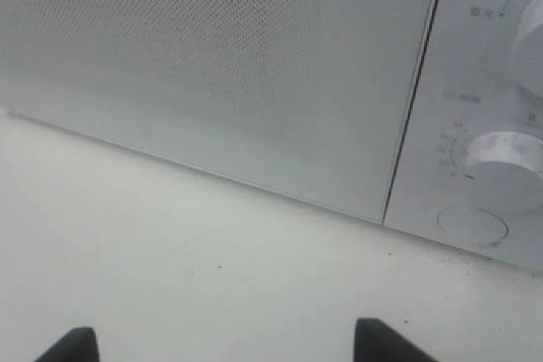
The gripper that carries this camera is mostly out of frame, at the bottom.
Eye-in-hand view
[request] Distance between end-effector fingertips and the round button at (471, 224)? No need to be exact. Tell me briefly.
[reply] About 8 inches from the round button at (471, 224).
